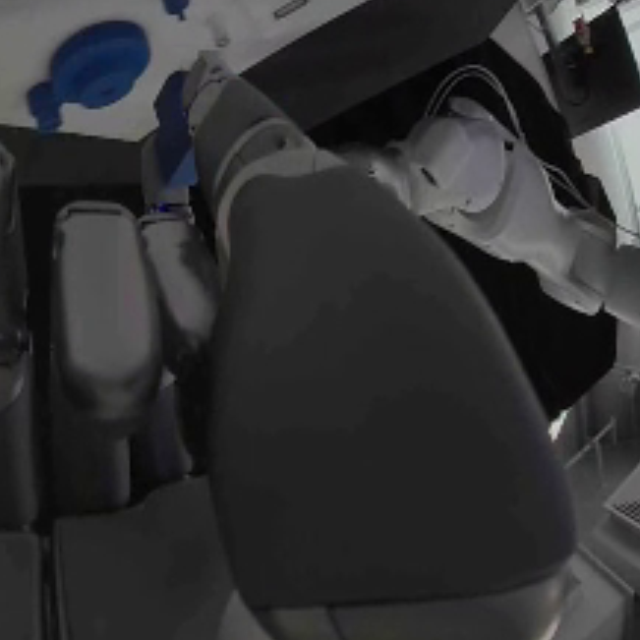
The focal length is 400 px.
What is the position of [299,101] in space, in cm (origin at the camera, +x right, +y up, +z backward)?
(-2.4, 23.4, -50.1)

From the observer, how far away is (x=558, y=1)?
1.289 metres

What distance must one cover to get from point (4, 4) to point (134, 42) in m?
0.078

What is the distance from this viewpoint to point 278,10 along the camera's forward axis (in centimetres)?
22.8

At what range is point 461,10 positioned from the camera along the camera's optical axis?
42.0 centimetres

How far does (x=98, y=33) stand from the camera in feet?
0.528

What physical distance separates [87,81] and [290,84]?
0.282 m

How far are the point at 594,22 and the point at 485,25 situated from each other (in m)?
1.286

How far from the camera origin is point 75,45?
0.517 feet

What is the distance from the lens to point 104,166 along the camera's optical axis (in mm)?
355

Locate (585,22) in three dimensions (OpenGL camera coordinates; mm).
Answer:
(1156, 914, -1281)

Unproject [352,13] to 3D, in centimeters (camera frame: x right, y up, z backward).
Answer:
(3.5, 21.4, -30.9)

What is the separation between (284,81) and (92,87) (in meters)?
0.256

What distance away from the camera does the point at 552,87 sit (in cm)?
150.6

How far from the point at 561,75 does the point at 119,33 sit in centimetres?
186.3

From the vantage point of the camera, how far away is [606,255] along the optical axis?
0.497 metres

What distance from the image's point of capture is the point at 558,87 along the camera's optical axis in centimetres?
147.6

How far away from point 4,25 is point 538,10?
75.28 inches
